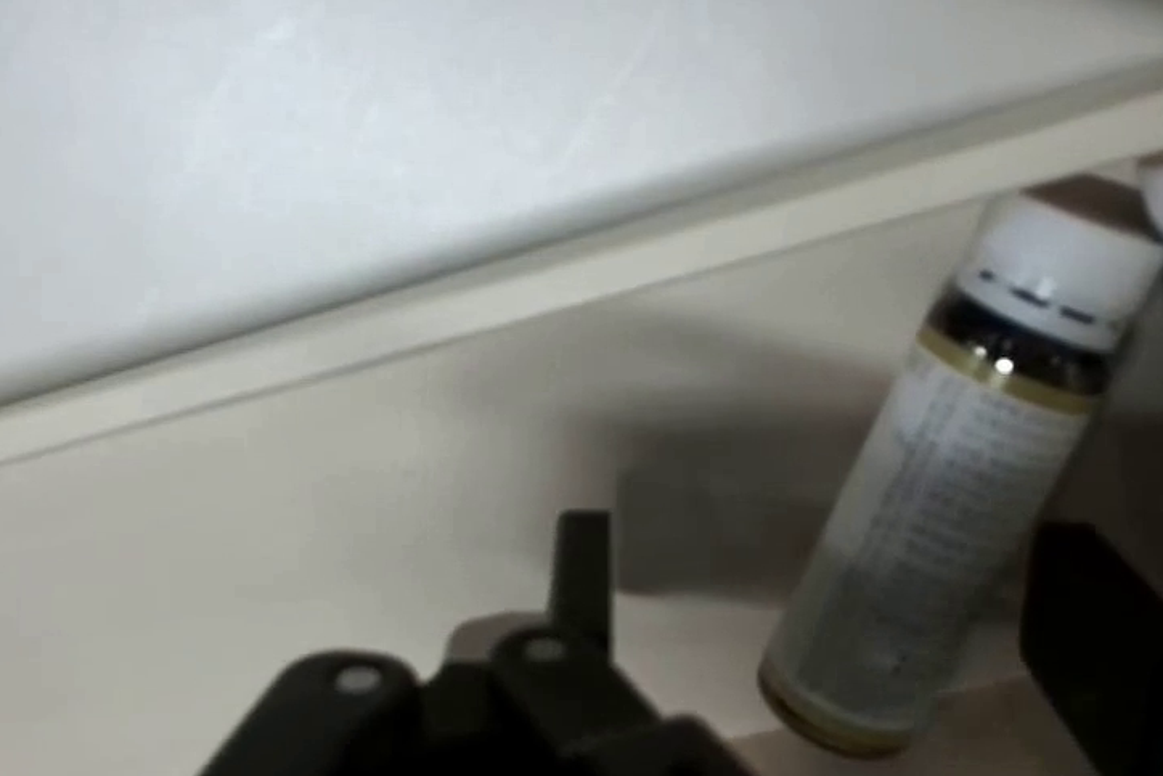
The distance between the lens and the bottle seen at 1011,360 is 14.3 cm.
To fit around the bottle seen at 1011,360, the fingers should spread 2.3 cm.
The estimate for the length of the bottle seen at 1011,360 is 8.3 cm.
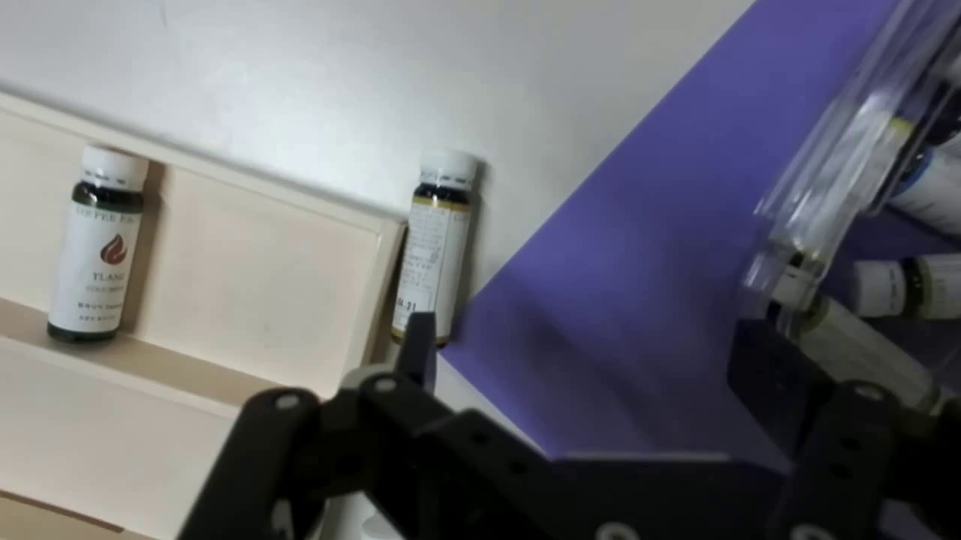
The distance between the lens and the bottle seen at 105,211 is 21.4 cm.
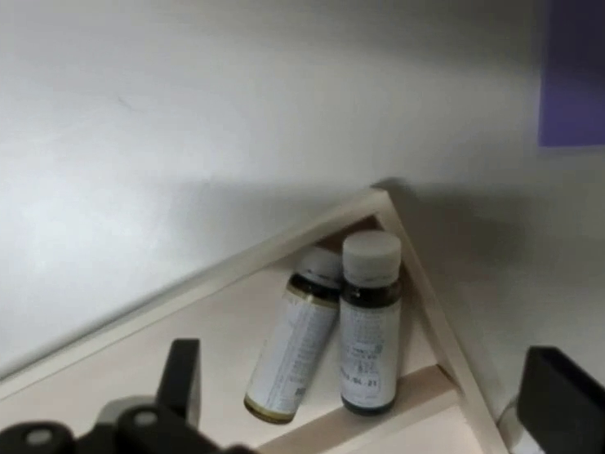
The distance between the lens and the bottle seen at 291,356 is 25.0 cm.
